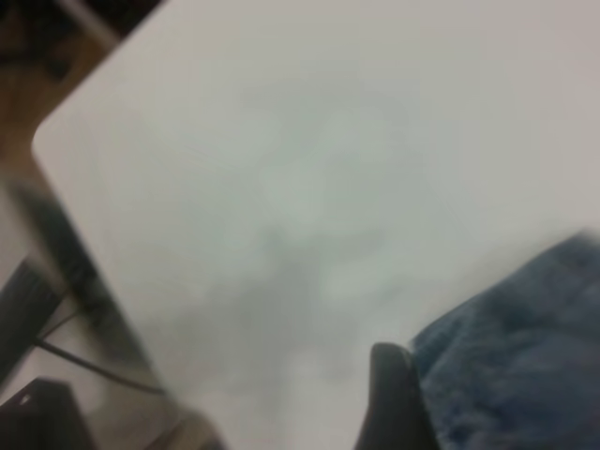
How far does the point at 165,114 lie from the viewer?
67.3 cm

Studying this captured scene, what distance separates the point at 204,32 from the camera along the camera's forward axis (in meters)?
0.683

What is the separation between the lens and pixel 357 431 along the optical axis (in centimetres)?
50.3

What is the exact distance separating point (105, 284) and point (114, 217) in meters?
0.077

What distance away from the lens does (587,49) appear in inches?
20.17

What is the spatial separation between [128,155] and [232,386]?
0.994 feet

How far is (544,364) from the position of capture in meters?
0.451

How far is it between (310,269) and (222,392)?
14.6 centimetres

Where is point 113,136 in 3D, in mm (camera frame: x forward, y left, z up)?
(693, 219, 114)

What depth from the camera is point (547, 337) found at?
1.495ft

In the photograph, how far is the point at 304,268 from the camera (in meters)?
0.559

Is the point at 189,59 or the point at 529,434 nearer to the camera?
the point at 529,434

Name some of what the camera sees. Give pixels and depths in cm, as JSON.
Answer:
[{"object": "denim", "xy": [525, 356], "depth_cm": 45.8}]

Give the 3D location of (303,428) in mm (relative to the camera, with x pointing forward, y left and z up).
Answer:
(518, -7, -179)

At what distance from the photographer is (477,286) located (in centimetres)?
49.5

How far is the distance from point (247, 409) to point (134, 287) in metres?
0.186

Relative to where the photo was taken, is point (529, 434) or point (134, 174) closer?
point (529, 434)
